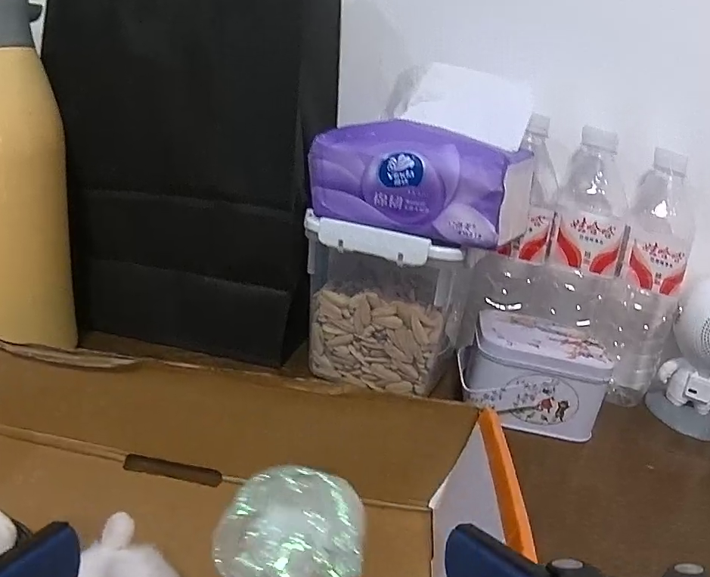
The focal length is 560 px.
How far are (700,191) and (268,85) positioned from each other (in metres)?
0.38

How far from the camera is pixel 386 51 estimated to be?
467mm

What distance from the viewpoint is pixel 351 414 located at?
10.79 inches

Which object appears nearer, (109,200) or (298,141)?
(298,141)

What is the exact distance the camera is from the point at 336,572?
7.39 inches

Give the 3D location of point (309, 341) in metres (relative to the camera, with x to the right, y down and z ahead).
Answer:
(-0.038, 0.044, 0.468)

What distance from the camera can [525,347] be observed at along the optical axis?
0.38 meters

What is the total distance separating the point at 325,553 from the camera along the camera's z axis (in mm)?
188

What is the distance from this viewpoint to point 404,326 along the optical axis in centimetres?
38.7

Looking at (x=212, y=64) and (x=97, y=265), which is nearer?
(x=212, y=64)

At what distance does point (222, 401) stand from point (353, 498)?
0.320 feet

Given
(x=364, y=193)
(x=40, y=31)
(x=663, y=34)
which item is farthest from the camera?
(x=40, y=31)

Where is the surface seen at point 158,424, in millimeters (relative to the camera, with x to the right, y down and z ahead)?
(-106, 73, 285)

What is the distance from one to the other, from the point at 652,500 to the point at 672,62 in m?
0.36

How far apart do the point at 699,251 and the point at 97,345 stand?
548 mm

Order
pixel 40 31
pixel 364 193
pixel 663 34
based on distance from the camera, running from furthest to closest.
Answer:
pixel 40 31 > pixel 663 34 > pixel 364 193

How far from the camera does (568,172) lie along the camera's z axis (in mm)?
451

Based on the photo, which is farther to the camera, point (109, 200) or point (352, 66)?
point (352, 66)

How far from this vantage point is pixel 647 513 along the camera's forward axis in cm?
31.6

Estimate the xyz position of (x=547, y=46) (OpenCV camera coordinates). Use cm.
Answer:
(17.0, -21.3, 43.7)

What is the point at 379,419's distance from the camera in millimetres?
274

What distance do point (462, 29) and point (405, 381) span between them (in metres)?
0.30

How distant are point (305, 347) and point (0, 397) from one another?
24.5cm
